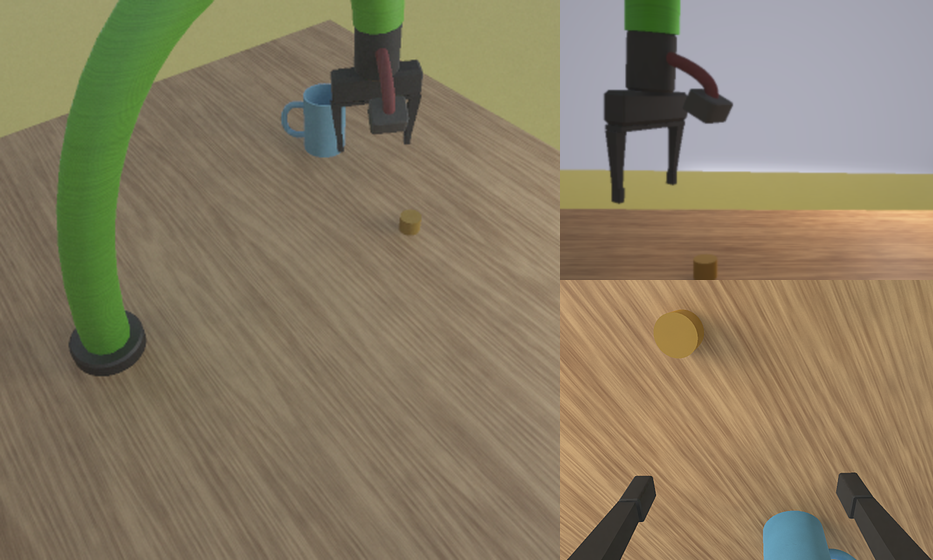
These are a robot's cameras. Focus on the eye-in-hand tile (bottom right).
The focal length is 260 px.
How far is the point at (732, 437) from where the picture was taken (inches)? 9.2 inches
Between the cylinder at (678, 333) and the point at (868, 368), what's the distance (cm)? 14.4 centimeters
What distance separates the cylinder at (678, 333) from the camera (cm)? 17.0 centimeters
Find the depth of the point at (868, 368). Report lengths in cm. 19.9 centimeters
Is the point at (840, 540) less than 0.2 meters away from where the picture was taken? no
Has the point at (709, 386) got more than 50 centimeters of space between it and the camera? no
